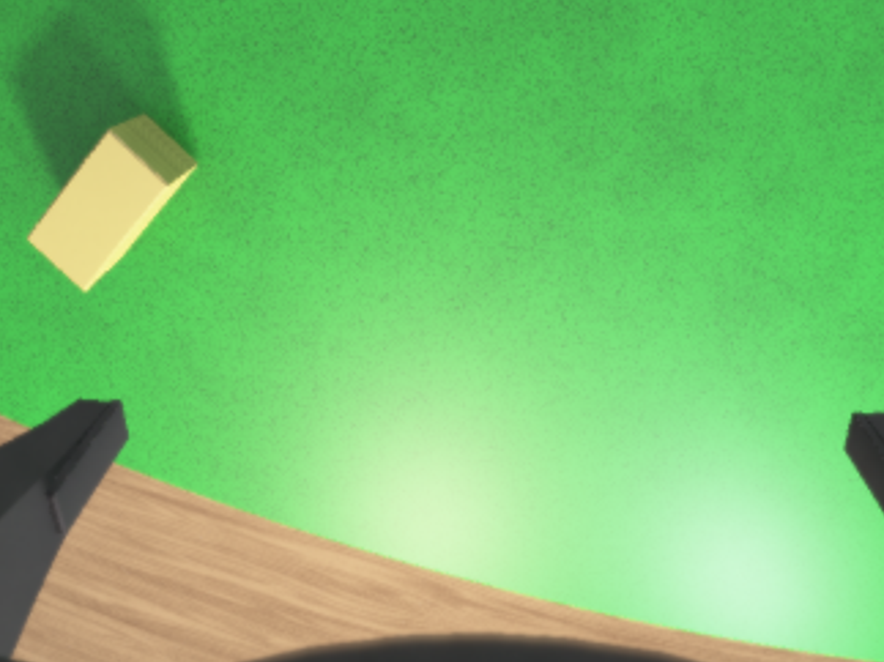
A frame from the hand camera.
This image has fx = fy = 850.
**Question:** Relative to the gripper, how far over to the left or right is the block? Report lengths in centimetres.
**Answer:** left 18

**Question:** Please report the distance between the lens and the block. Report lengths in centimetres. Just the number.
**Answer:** 36

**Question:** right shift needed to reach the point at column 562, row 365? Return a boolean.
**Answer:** True

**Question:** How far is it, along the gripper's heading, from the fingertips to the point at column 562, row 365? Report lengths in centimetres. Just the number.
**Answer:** 33

